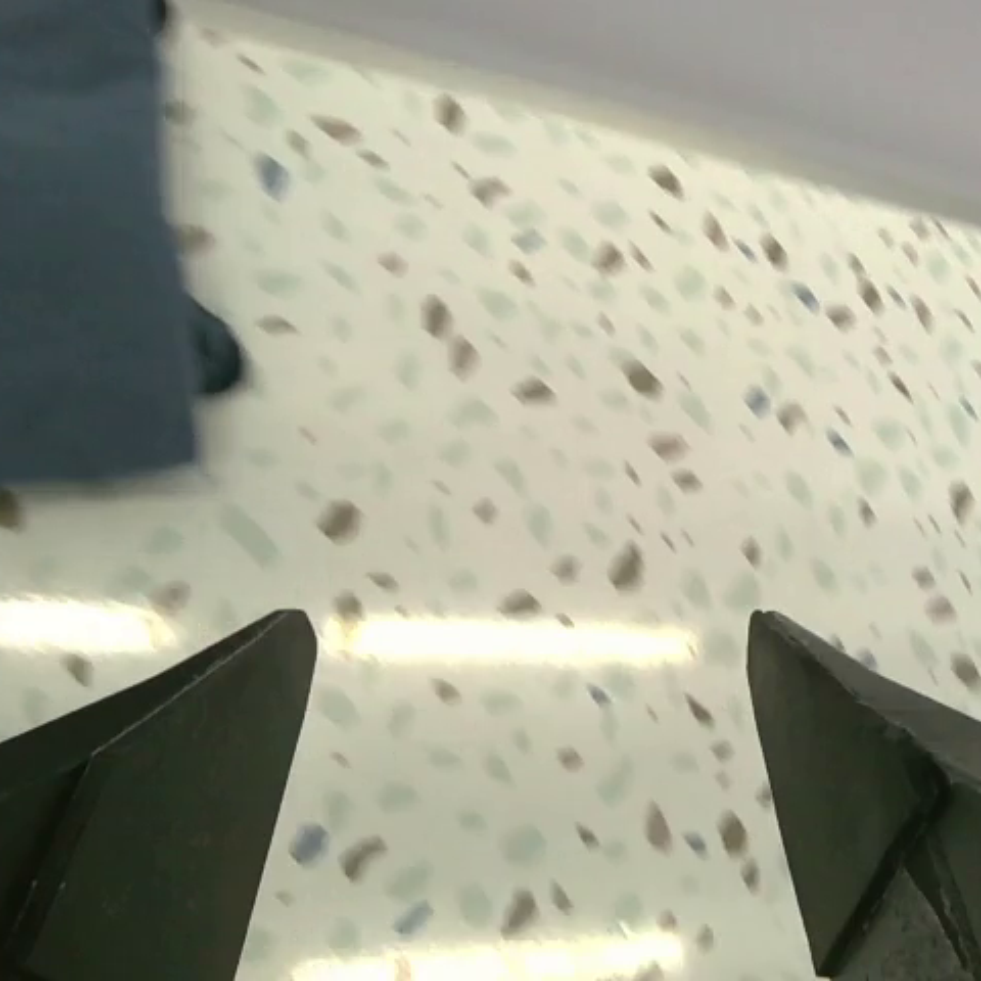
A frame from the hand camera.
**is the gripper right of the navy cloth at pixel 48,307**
yes

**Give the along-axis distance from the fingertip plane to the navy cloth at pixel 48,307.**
170 millimeters

